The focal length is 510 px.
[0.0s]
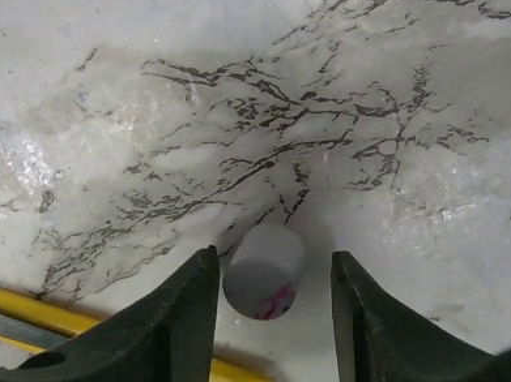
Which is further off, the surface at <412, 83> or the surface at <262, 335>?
surface at <262, 335>
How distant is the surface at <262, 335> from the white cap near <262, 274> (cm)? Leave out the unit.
3.6
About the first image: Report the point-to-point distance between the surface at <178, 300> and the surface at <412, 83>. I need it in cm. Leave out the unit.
8.7
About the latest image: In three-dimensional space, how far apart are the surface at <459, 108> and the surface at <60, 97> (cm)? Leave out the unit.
11.3
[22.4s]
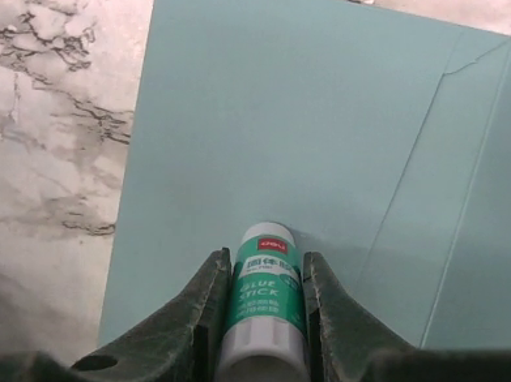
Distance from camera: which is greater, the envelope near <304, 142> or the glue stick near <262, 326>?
envelope
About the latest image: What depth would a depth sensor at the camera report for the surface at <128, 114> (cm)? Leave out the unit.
17.6
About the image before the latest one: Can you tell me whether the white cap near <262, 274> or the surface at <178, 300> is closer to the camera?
surface at <178, 300>
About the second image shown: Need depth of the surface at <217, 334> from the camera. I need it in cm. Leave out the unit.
10.7
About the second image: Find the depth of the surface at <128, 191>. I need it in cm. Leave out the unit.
18.0
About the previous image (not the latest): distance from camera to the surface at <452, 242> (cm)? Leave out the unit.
15.1
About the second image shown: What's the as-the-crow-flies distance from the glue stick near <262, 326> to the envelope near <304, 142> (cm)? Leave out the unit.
7.4
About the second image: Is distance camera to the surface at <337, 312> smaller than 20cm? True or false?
true
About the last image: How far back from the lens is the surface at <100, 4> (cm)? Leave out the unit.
17.3
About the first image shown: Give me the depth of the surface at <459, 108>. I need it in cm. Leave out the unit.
14.2
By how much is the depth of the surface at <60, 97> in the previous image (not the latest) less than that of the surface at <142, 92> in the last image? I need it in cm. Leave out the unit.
2.4
